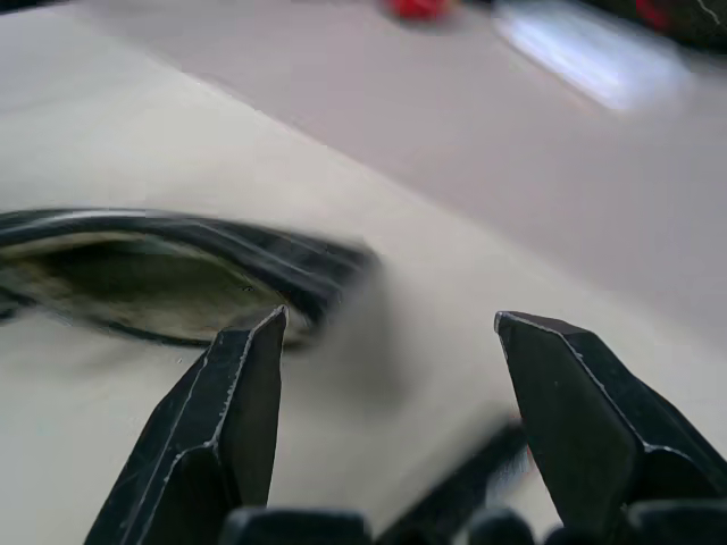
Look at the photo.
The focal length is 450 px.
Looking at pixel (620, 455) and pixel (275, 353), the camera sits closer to pixel (620, 455).
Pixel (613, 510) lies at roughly 63 millimeters from the camera.
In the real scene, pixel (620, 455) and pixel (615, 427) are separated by 4 millimeters, point to point.
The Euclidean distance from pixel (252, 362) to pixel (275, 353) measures 15 millimeters.
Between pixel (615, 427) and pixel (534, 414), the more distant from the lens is pixel (534, 414).
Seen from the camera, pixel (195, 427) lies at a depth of 61 millimeters.
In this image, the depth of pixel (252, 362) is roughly 74 millimeters.
